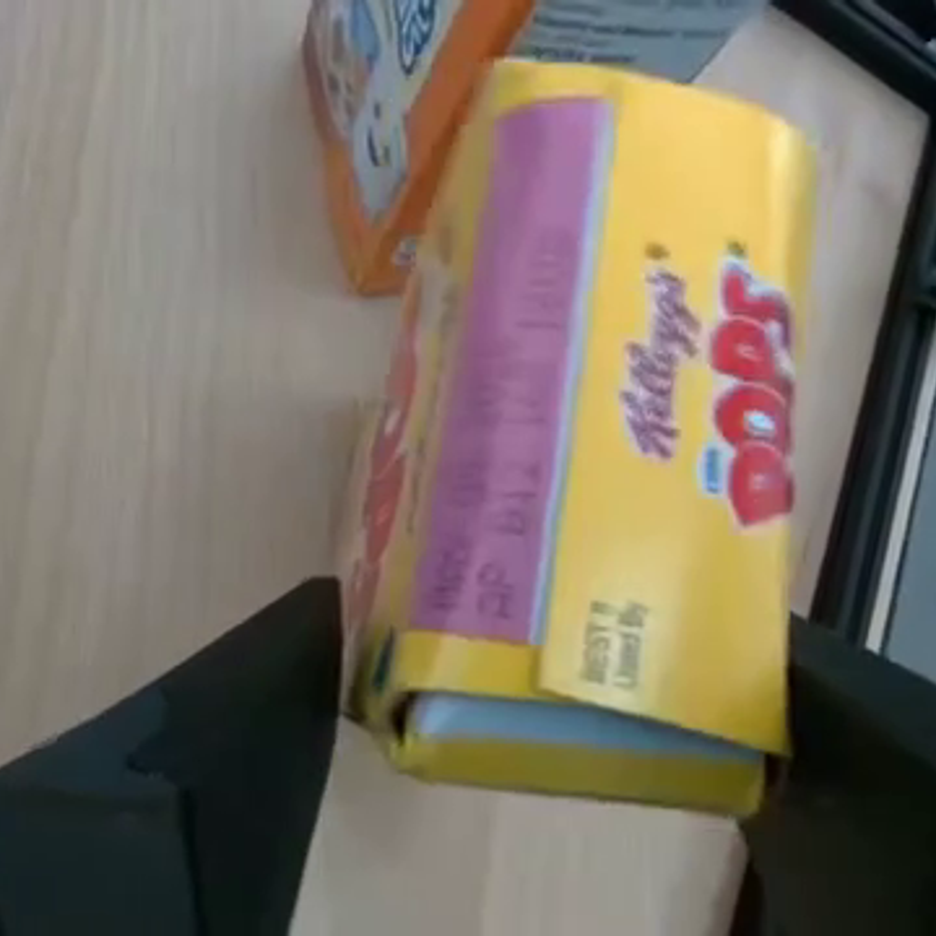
**How far should you strafe to line up with the yellow cereal box near [568, 609] (cm)?**
0.1 centimeters to the right

**If I'm looking through this camera, how far away is the yellow cereal box near [568, 609] (cm)?**
7.6 centimeters

